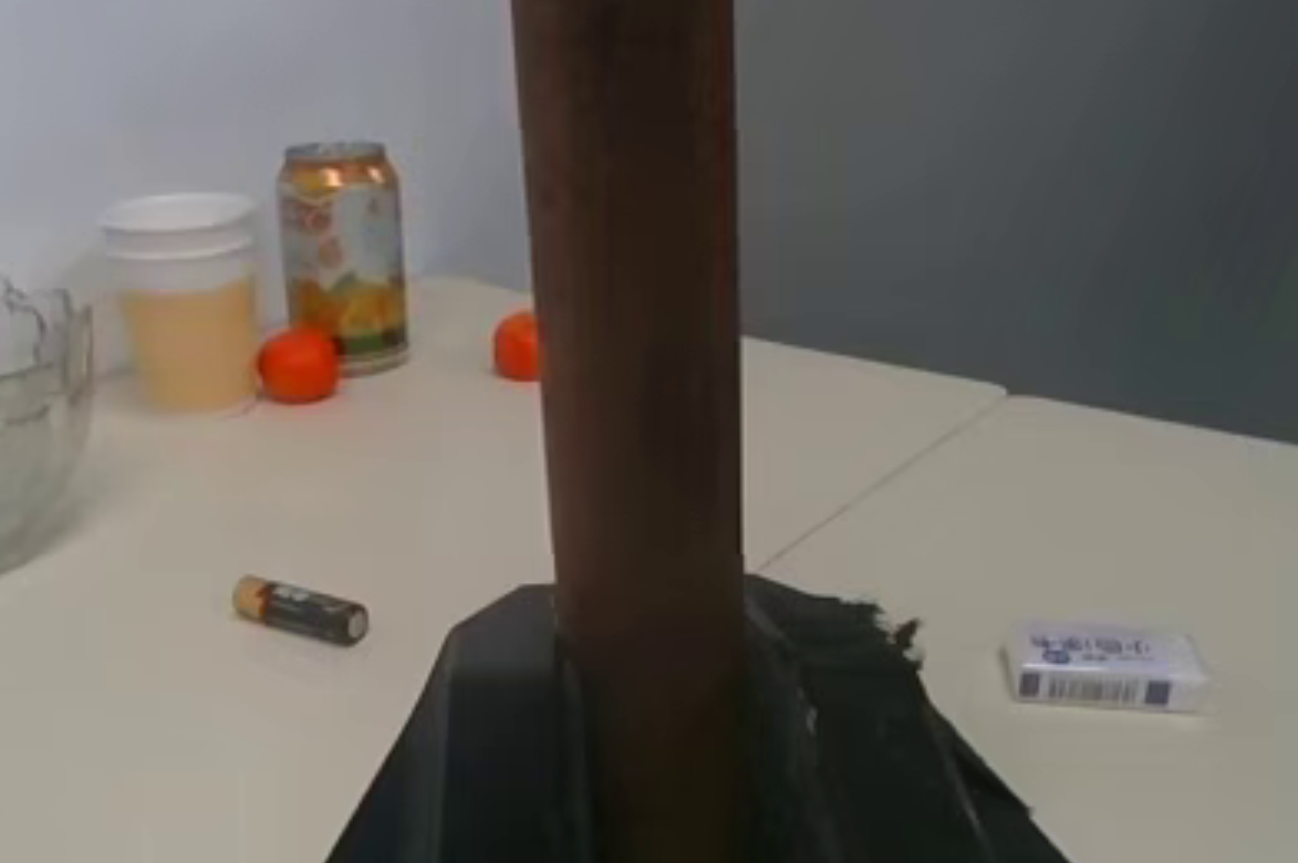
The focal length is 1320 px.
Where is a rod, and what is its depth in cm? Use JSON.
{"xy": [615, 370], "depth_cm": 7.5}
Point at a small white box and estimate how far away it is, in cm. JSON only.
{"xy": [1103, 668], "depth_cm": 37.7}
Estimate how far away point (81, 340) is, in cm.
51.9
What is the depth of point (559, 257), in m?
0.075
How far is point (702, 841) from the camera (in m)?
0.084
